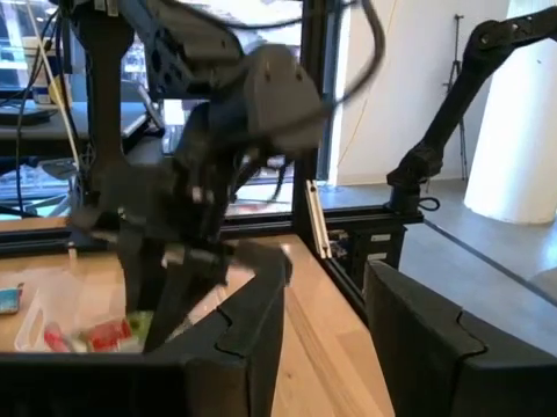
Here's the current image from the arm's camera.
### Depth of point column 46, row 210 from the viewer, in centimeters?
246.3 cm

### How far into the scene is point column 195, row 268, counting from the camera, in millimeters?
274 mm

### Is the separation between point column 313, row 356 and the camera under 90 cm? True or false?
true

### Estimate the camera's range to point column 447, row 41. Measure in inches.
122.5 in

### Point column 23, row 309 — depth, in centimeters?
50.3 cm

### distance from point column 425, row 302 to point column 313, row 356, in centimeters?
40.2 cm

